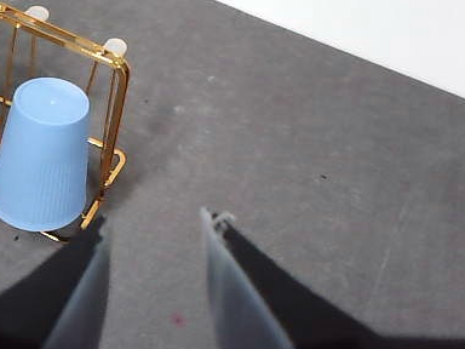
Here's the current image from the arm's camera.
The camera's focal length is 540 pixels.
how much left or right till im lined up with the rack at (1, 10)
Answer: Left: 12.8 centimeters.
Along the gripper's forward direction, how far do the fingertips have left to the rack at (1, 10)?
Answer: 31.3 centimeters.
